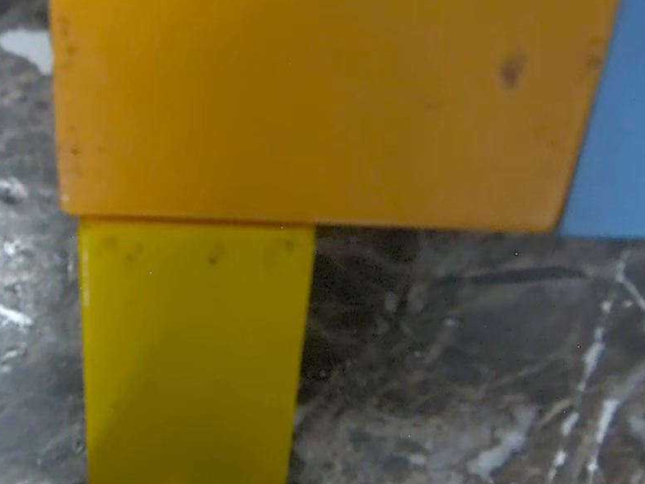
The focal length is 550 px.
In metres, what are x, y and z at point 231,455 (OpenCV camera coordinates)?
(-0.014, 0.028, 0.081)

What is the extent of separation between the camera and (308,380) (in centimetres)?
9.8

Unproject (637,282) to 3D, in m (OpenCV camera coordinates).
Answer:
(0.046, 0.005, 0.102)

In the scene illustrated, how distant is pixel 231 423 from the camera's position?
7.8 cm

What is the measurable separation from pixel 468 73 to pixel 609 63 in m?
0.016

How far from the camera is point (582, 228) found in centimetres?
7.7

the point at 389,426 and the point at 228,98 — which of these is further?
the point at 389,426

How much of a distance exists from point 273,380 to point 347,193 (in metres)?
0.026

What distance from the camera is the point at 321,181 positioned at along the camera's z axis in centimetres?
6.6

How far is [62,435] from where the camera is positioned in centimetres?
9.3

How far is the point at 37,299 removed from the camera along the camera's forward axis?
0.265 feet

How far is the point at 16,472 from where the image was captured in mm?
94

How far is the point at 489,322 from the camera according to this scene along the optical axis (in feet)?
0.327

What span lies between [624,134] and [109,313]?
0.063 metres

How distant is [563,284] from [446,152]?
4.2 cm

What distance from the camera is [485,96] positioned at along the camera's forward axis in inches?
2.59

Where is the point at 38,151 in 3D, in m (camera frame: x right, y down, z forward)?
(-0.040, -0.012, 0.071)

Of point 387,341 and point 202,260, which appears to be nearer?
point 202,260

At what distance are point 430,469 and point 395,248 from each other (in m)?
0.043
